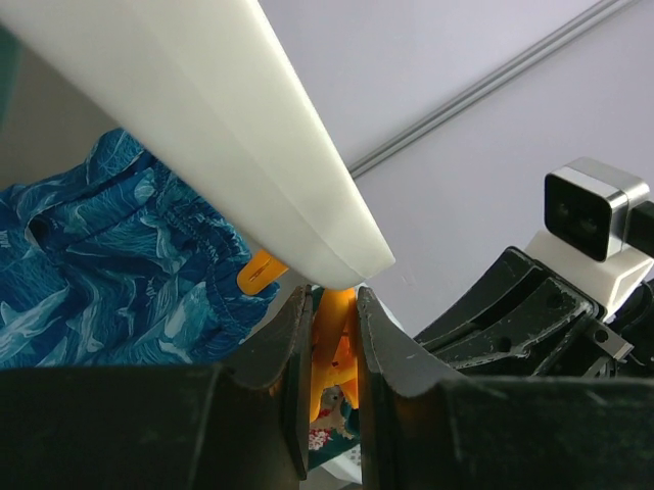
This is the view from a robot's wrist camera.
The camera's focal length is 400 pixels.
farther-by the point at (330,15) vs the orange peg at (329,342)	54.2 cm
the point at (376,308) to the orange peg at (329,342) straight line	2.2 cm
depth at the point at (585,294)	19.5 cm
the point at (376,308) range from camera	12.0 cm
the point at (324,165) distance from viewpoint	9.0 cm
